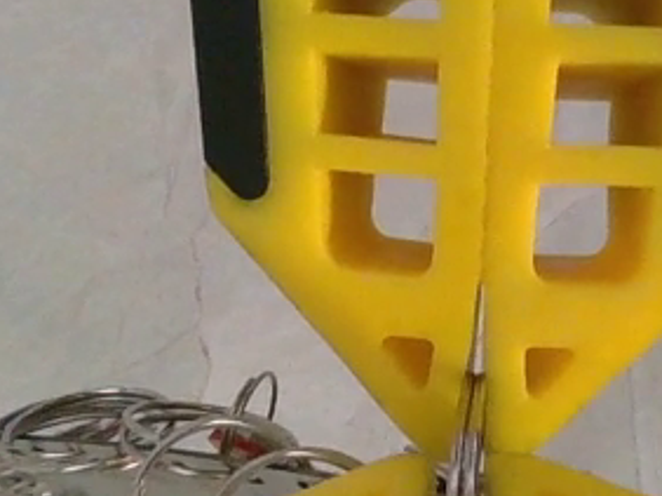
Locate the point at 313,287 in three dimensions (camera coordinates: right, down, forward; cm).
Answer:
(-0.1, 0.4, 8.9)

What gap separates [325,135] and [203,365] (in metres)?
0.249

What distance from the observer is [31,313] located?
341 mm

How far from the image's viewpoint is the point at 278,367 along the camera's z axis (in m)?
0.319

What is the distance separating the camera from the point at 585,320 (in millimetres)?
86

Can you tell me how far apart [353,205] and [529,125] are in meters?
0.021

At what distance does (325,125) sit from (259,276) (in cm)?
25.6

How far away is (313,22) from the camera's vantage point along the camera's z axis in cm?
7.8

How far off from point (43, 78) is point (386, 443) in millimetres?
215

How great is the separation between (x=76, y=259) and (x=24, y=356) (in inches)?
1.51

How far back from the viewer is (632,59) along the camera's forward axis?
0.244ft

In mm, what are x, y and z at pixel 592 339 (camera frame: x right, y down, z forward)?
(25, 9, 86)

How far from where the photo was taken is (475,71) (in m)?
0.077

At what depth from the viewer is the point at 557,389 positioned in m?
0.089

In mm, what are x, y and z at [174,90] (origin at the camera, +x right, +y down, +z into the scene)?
(-64, -65, 387)

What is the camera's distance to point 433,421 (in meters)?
0.092

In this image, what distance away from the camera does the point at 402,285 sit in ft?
0.285

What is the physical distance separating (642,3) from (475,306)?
3.2 centimetres
